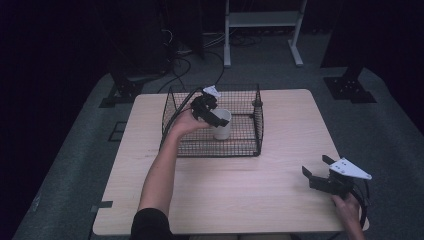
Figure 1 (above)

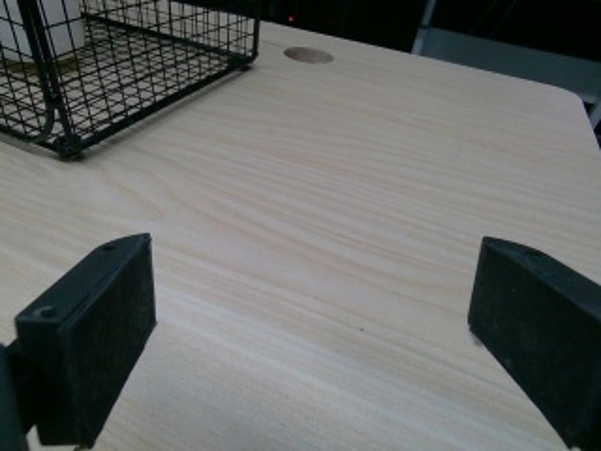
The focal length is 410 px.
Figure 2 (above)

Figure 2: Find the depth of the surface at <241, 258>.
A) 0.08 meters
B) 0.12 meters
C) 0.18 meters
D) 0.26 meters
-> C
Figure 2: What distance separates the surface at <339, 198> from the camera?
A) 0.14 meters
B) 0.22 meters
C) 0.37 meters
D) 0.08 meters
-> B
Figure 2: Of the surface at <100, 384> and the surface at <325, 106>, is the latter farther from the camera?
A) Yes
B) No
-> A
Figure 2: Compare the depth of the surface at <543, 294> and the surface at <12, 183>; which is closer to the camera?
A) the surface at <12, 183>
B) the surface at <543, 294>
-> B
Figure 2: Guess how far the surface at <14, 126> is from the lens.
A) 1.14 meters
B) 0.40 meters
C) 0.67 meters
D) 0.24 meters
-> D
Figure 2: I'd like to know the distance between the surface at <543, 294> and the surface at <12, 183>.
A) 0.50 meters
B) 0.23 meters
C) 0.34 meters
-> B
